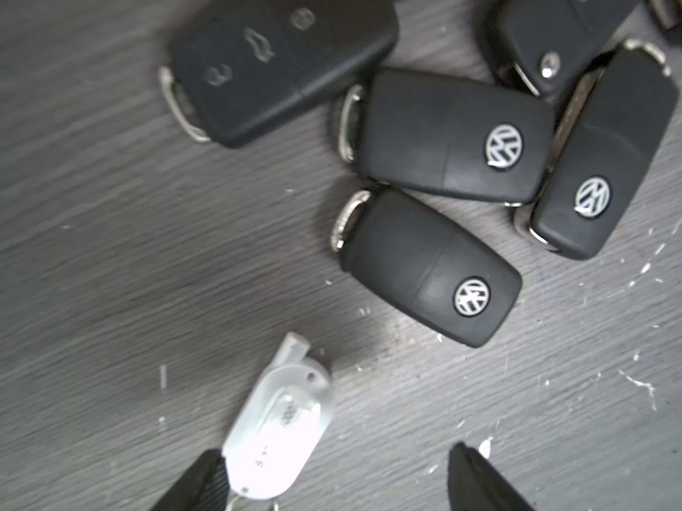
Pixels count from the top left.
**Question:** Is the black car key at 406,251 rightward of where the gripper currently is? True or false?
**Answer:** true

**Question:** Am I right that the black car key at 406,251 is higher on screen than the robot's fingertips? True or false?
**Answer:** true

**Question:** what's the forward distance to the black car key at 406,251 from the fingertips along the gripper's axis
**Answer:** around 4.0cm

